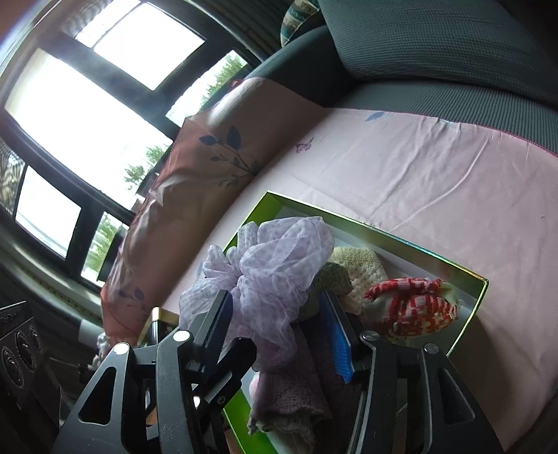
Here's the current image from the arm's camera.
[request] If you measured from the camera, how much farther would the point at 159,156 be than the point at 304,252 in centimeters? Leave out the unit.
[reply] 97.8
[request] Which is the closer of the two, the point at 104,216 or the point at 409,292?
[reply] point at 409,292
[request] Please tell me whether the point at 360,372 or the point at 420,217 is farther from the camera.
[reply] point at 420,217
